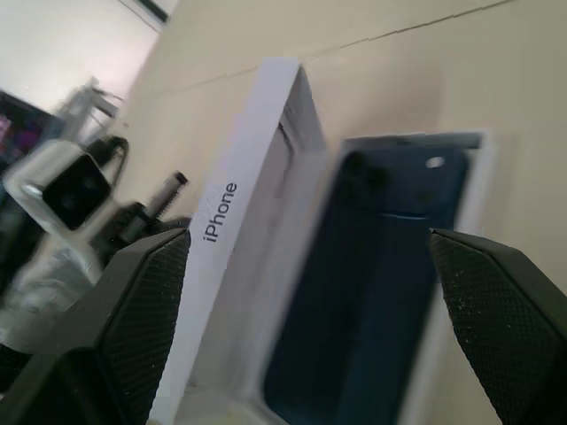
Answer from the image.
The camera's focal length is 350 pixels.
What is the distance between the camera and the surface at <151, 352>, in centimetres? 7.1 centimetres
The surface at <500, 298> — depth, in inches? 2.7 inches
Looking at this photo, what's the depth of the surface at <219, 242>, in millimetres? 166 millimetres
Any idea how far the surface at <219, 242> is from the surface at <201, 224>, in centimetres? 1.6 centimetres
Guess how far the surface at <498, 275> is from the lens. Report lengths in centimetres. 7.0 centimetres
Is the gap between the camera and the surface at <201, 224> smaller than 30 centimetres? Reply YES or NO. YES
